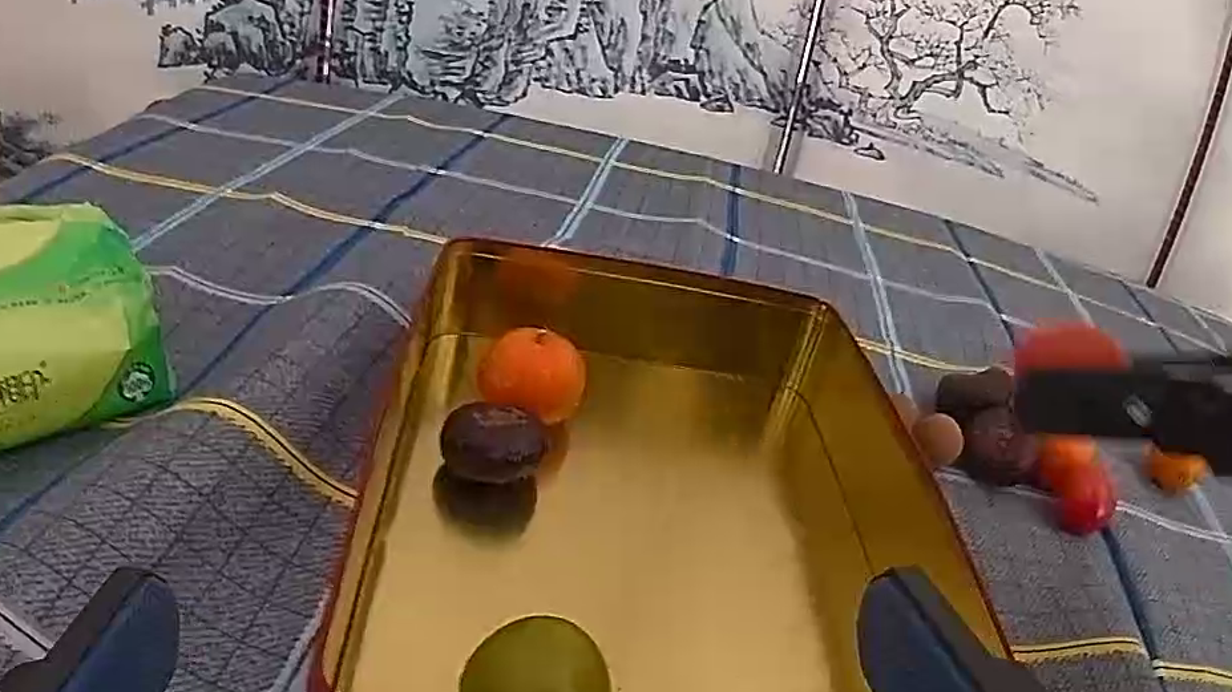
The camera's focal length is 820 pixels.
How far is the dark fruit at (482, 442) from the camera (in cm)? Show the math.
True size: about 3.7 cm
Edges: (440, 438), (548, 450)
Size in pixels = sqrt((548 - 440)^2 + (450 - 438)^2) = 109 px
Depth = focal length * true size / size in pixels = 820 * 3.7 / 109 = 27.8 cm
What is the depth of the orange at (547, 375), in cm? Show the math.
True size: about 3.9 cm
Edges: (487, 353), (584, 390)
Size in pixels = sqrt((584 - 487)^2 + (390 - 353)^2) = 104 px
Depth = focal length * true size / size in pixels = 820 * 3.9 / 104 = 30.8 cm
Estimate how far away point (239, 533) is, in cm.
23.7
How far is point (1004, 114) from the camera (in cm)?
73.6
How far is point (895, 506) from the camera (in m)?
0.27
